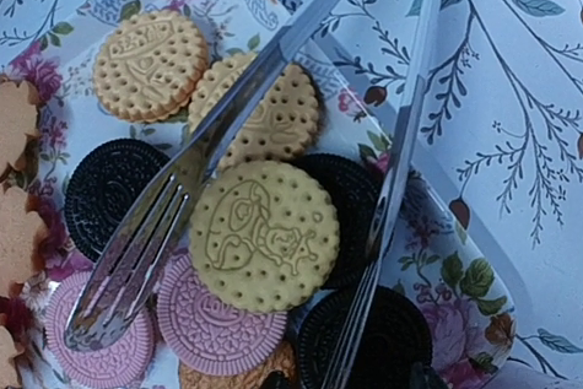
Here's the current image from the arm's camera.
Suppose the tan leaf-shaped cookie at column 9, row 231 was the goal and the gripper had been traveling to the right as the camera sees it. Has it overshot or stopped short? overshot
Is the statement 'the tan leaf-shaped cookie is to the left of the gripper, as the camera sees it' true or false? true
